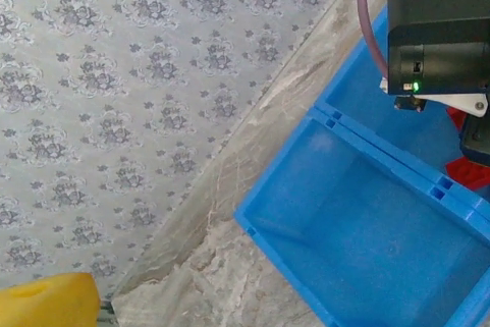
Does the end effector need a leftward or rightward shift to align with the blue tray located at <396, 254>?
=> right
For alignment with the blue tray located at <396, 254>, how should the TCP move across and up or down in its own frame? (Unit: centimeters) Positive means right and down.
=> (11.3, 22.7)
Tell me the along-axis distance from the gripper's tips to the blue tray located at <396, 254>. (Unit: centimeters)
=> 27.5
